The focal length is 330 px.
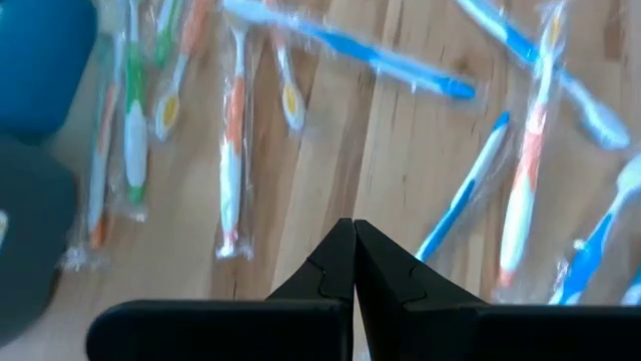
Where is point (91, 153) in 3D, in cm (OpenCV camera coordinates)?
(-16.3, -2.0, 22.6)

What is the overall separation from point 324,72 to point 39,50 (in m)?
0.183

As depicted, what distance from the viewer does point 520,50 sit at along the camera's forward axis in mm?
242

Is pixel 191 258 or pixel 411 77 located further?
pixel 411 77

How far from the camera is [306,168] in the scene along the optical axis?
0.744 ft

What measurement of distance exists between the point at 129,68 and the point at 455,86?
23.9cm

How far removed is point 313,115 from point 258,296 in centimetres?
12.9

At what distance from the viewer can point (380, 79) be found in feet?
0.782

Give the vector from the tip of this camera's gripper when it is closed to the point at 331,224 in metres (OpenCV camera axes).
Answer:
(-0.004, 0.009, 0.109)

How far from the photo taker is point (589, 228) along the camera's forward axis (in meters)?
0.215

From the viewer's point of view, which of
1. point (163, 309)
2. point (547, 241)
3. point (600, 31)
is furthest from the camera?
point (600, 31)

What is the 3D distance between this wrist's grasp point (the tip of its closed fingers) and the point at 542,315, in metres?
0.076

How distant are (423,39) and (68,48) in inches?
10.01

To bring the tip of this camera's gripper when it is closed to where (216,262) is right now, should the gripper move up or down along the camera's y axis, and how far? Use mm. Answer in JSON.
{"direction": "down", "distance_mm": 33}

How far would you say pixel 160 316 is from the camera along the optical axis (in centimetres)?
3.4

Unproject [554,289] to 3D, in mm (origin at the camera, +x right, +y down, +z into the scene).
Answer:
(150, 69, 208)

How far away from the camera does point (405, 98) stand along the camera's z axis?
0.773ft

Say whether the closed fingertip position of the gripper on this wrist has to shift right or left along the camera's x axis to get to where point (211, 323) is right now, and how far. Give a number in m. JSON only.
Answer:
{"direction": "left", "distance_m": 0.022}

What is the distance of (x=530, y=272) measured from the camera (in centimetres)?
21.1

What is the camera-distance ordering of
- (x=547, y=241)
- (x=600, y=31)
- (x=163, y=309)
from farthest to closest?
(x=600, y=31), (x=547, y=241), (x=163, y=309)

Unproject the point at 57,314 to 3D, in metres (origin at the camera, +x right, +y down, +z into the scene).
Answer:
(-0.171, 0.085, 0.207)

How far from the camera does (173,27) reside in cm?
24.4

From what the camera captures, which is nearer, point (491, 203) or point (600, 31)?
point (491, 203)

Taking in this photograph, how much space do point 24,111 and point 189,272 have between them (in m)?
0.144

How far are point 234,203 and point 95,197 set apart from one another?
0.312 feet

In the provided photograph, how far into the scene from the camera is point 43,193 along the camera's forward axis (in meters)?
0.186

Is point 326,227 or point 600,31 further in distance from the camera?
point 600,31
